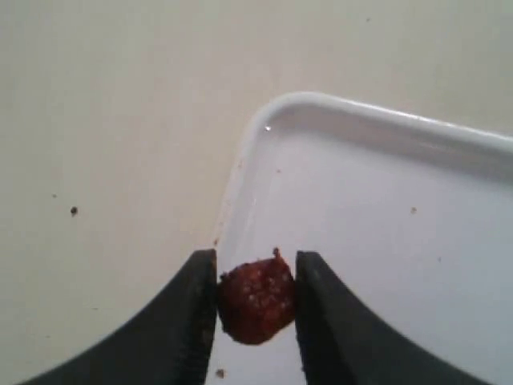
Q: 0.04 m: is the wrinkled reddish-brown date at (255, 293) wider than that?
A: No.
